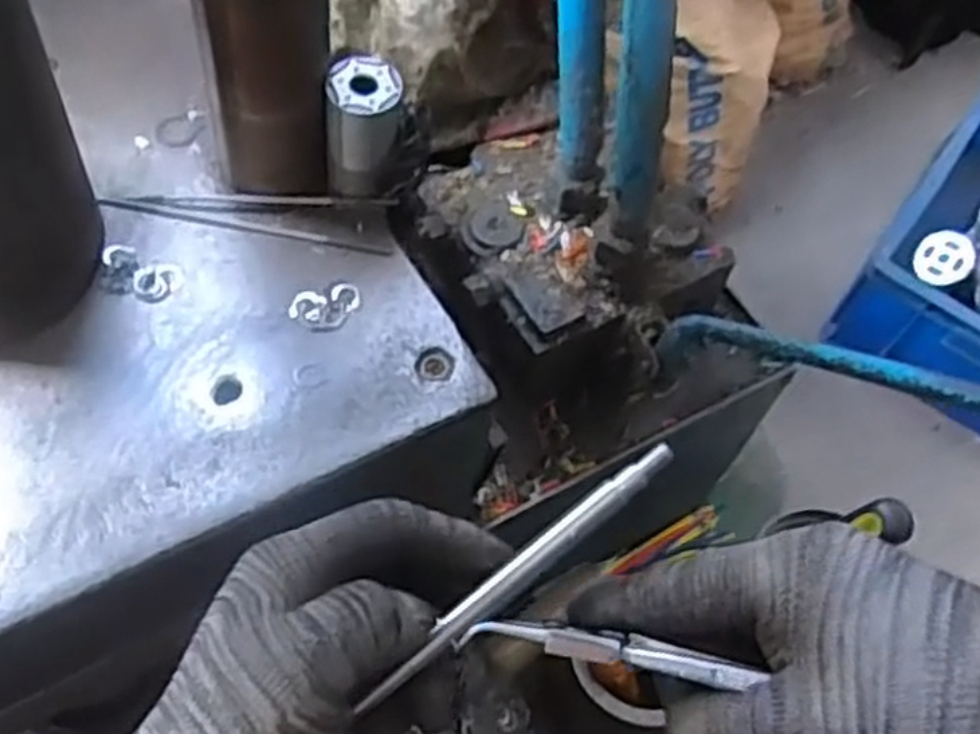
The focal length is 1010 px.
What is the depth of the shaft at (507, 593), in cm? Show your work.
Endpoints: (355, 713), (668, 448)
Physical size ≈ 14.3 cm
Size in the image = sqrt((668 - 355)^2 + (713 - 448)^2) = 410 px
Depth = focal length * physical size / size in the image = 1010 * 14.3 / 410 = 35.2 cm
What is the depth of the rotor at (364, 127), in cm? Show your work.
Endpoints: (363, 55), (367, 199)
Physical size ≈ 7.6 cm
Size in the image = sqrt((367 - 363)^2 + (199 - 55)^2) = 144 px
Depth = focal length * physical size / size in the image = 1010 * 7.6 / 144 = 53.3 cm
